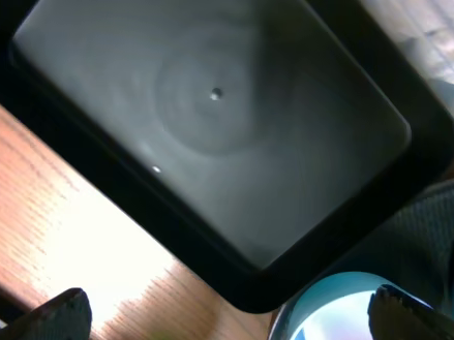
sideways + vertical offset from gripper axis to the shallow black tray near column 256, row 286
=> 2.1 cm to the right / 11.5 cm down
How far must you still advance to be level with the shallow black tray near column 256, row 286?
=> approx. 13.1 cm
